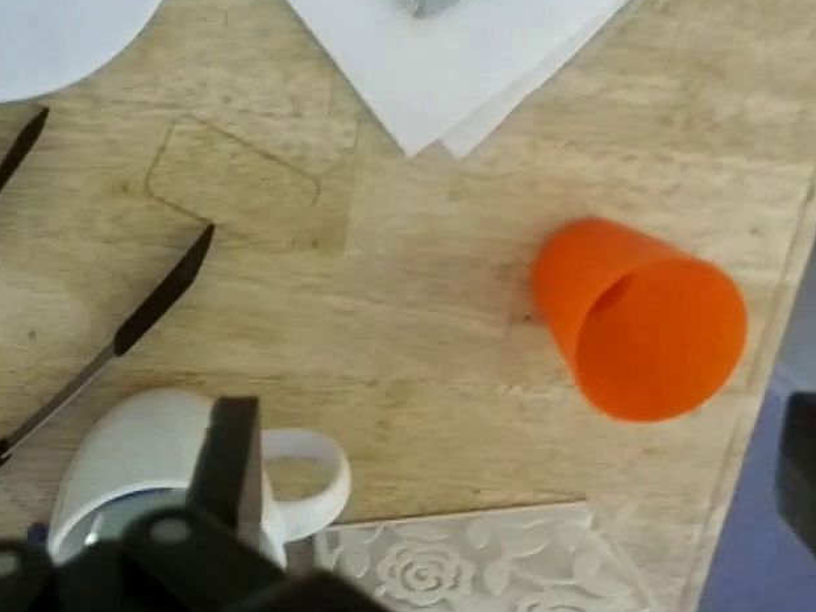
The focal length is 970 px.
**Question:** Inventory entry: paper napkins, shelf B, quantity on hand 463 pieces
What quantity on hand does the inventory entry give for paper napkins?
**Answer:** The entry lists 463 pieces on hand.

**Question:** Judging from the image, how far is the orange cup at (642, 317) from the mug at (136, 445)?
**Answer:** Approximately 233 millimetres

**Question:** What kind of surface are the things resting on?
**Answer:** A light wooden tabletop

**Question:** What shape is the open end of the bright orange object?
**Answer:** The open end is round.

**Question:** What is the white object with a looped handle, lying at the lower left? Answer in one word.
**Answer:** Mug

